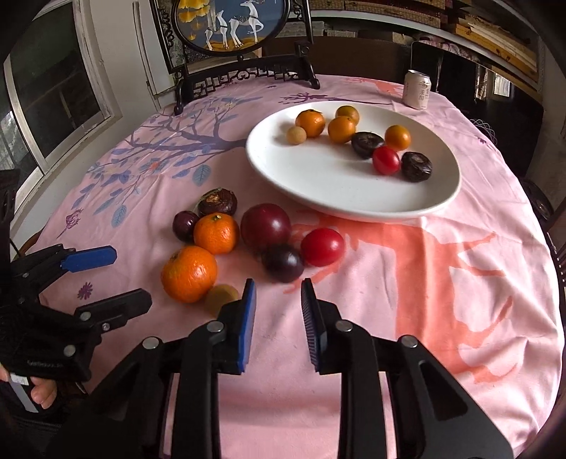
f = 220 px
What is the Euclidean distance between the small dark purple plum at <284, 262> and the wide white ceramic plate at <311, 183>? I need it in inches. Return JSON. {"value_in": 4.1}
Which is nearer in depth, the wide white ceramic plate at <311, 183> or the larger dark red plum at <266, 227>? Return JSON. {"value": "larger dark red plum"}
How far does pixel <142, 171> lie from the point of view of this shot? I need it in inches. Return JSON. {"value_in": 11.7}
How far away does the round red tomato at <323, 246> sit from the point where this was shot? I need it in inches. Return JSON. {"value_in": 6.0}
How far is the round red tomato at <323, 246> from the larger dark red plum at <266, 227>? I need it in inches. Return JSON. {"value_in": 1.7}
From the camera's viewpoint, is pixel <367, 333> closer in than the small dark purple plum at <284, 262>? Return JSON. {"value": true}
